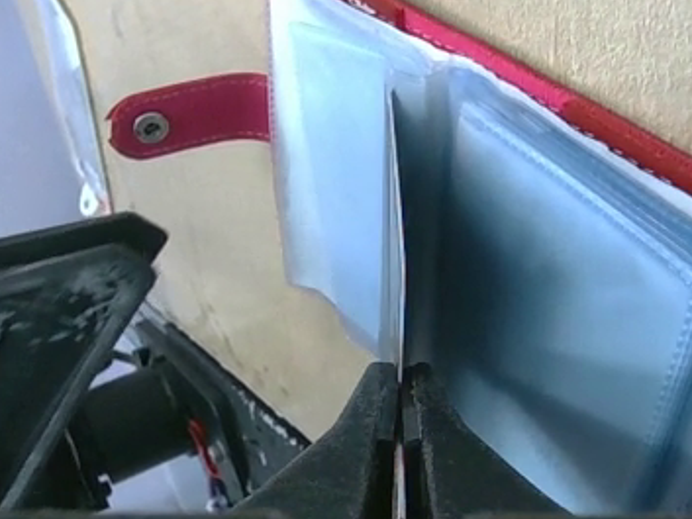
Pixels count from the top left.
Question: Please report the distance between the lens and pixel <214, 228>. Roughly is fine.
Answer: ~34 centimetres

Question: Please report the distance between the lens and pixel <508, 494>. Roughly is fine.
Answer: ~8 centimetres

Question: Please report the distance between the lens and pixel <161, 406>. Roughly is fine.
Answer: ~48 centimetres

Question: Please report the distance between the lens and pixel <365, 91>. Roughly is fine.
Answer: ~16 centimetres

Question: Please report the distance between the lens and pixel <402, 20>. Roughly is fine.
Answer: ~15 centimetres

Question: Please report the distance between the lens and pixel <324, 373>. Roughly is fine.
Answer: ~27 centimetres

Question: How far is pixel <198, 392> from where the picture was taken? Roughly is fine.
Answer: ~45 centimetres

